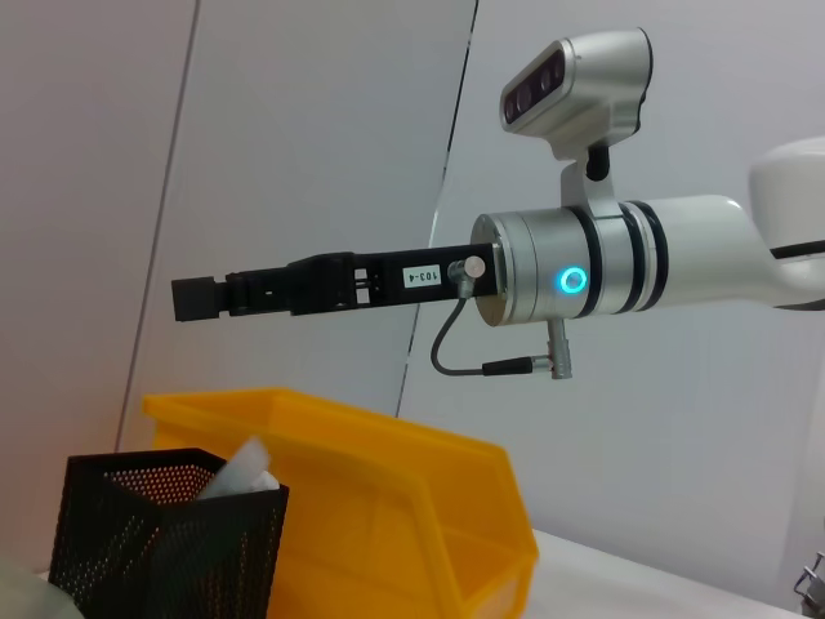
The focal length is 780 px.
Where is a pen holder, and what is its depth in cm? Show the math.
Pixel: (168, 548)
Edges: (56, 533), (281, 533)
Size in pixels = 281 - 56 = 225 px
Actual size ≈ 9.8 cm
Distance from the camera = focal length * actual size / size in pixels = 780 * 9.8 / 225 = 34.0 cm
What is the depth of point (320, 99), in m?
0.64
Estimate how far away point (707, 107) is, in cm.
77.2
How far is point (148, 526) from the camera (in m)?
0.31
